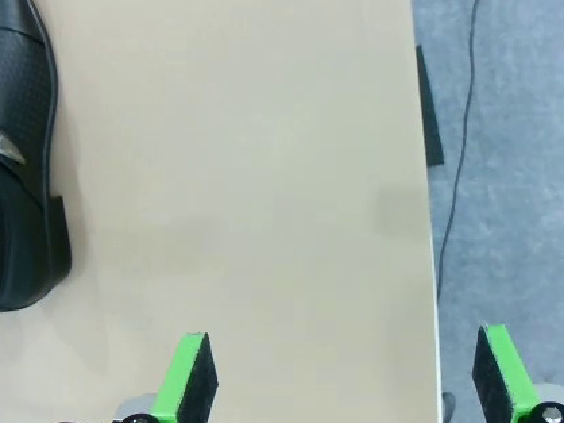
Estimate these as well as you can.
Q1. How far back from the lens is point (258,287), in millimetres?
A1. Point (258,287) sits about 345 millimetres away.

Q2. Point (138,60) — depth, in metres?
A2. It's 0.327 metres away.

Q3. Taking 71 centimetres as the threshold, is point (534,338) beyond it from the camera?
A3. yes

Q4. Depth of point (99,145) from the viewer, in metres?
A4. About 0.348 metres.

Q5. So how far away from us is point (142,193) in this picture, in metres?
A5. 0.348 metres, roughly.

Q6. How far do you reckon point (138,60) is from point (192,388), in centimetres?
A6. About 27.1 centimetres apart.

